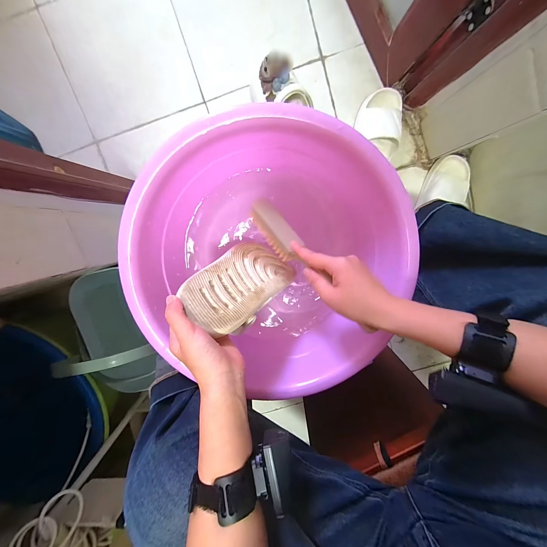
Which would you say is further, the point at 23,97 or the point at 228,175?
the point at 23,97

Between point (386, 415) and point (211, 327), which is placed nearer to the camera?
point (211, 327)

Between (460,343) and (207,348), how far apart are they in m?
0.249

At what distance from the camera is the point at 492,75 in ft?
1.310

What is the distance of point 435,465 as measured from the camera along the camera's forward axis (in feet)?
1.158

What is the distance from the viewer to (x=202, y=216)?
440 millimetres

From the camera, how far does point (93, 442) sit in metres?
0.516

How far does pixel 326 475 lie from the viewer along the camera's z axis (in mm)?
341

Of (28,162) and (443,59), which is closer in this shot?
(28,162)

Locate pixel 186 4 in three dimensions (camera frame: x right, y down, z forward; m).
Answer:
(-0.205, -0.637, 0.554)

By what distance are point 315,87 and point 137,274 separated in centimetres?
59.9

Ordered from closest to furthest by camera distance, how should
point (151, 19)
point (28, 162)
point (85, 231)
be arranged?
point (28, 162) < point (85, 231) < point (151, 19)

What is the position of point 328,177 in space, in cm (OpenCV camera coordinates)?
(8.7, -15.4, 37.5)

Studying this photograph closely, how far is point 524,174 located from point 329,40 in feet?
1.725

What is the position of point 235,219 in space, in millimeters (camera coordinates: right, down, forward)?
(-79, -111, 478)

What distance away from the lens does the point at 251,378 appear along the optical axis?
1.315 feet

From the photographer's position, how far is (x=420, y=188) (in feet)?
2.061

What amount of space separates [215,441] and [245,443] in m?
0.036

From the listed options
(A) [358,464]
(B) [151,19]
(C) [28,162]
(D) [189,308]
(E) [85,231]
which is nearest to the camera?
(D) [189,308]

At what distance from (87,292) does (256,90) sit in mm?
606

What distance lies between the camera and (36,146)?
58.7cm

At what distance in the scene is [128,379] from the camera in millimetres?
559

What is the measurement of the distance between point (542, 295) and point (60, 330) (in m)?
0.829
